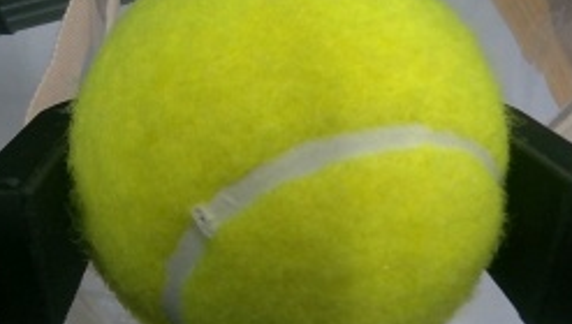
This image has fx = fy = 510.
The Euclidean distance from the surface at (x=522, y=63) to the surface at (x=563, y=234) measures 36 cm.
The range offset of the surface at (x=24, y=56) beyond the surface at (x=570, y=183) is 28 cm.
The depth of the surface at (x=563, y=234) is 8 cm.
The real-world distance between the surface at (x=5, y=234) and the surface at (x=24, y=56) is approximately 34 cm.
